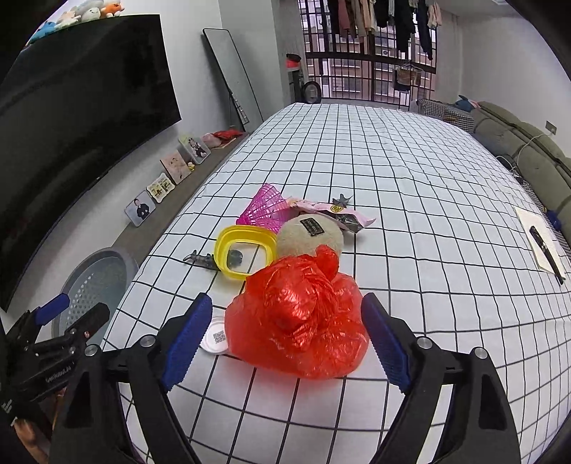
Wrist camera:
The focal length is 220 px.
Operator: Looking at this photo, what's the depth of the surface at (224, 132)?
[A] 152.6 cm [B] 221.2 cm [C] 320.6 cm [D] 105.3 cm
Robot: A
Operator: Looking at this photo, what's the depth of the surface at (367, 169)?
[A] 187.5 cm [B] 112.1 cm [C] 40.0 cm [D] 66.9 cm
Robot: C
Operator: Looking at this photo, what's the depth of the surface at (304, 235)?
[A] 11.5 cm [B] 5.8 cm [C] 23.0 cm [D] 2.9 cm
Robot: C
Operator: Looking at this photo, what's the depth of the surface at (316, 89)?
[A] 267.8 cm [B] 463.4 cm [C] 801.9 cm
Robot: A
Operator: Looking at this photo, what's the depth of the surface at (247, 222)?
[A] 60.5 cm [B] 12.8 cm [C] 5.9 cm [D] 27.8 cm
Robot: D
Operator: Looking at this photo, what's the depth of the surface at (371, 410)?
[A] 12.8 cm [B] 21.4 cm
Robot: A
